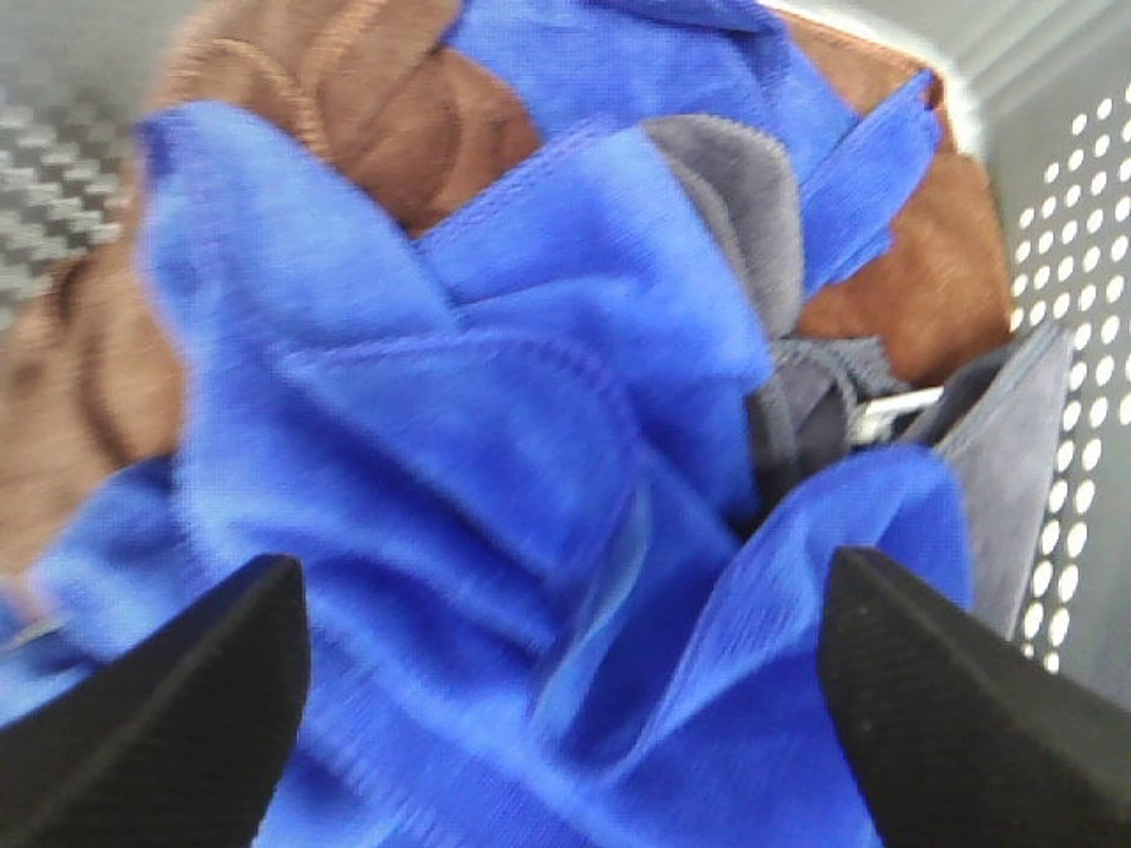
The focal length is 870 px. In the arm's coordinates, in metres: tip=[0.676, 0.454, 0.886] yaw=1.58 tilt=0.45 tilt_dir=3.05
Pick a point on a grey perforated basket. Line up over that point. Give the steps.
Grey perforated basket: at (1078, 267)
Where the gripper would land: (542, 567)
Gap right in the picture ≈ 0.139 m
Gap up in the picture ≈ 0.074 m
Picture right, in the arm's axes = (cos(yaw), sin(yaw)) = (cos(1.58), sin(1.58)) = (-0.009, 1.000)
Picture up, in the arm's axes = (-sin(yaw), cos(yaw)) = (-1.000, -0.009)
Move = gap right × picture right + gap up × picture up = 0.139 × (-0.009, 1.000) + 0.074 × (-1.000, -0.009) = (-0.075, 0.138) m
New position = tip + move = (0.676, 0.454) + (-0.075, 0.138) = (0.601, 0.592) m
Length of the move = √((-0.075)² + 0.138²) = 0.157 m
Lined up before the move (within 0.02 m)? 0.157 ≥ 0.02, so no
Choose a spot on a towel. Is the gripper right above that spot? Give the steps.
Towel: at (529, 444)
Where the gripper would land: (542, 567)
Gap right in the picture ≈ -0.004 m
Gap up in the picture ≈ 0.025 m
Picture right, in the arm's axes = (cos(yaw), sin(yaw)) = (cos(1.58), sin(1.58)) = (-0.009, 1.000)
Picture up, in the arm's axes = (-sin(yaw), cos(yaw)) = (-1.000, -0.009)
Move = gap right × picture right + gap up × picture up = -0.004 × (-0.009, 1.000) + 0.025 × (-1.000, -0.009) = (-0.025, -0.004) m
New position = tip + move = (0.676, 0.454) + (-0.025, -0.004) = (0.651, 0.450) m
Length of the move = √((-0.025)² + (-0.004)²) = 0.025 m
Lined up (within 0.02 m)? 0.025 ≥ 0.02, so no
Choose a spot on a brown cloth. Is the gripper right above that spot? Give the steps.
Brown cloth: at (356, 89)
Where the gripper would land: (542, 567)
Gap right in the picture ≈ -0.049 m
Gap up in the picture ≈ 0.118 m
Picture right, in the arm's axes = (cos(yaw), sin(yaw)) = (cos(1.58), sin(1.58)) = (-0.009, 1.000)
Picture up, in the arm's axes = (-sin(yaw), cos(yaw)) = (-1.000, -0.009)
Move = gap right × picture right + gap up × picture up = -0.049 × (-0.009, 1.000) + 0.118 × (-1.000, -0.009) = (-0.118, -0.050) m
New position = tip + move = (0.676, 0.454) + (-0.118, -0.050) = (0.558, 0.404) m
Length of the move = √((-0.118)² + (-0.050)²) = 0.128 m
Lined up (within 0.02 m)? 0.128 ≥ 0.02, so no
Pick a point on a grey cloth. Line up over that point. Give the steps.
Grey cloth: at (751, 195)
Where the gripper would land: (542, 567)
Gap right in the picture ≈ 0.059 m
Gap up in the picture ≈ 0.096 m
Picture right, in the arm's axes = (cos(yaw), sin(yaw)) = (cos(1.58), sin(1.58)) = (-0.009, 1.000)
Picture up, in the arm's axes = (-sin(yaw), cos(yaw)) = (-1.000, -0.009)
Move = gap right × picture right + gap up × picture up = 0.059 × (-0.009, 1.000) + 0.096 × (-1.000, -0.009) = (-0.097, 0.058) m
New position = tip + move = (0.676, 0.454) + (-0.097, 0.058) = (0.579, 0.512) m
Length of the move = √((-0.097)² + 0.058²) = 0.113 m
Lined up before the move (within 0.02 m)? 0.113 ≥ 0.02, so no
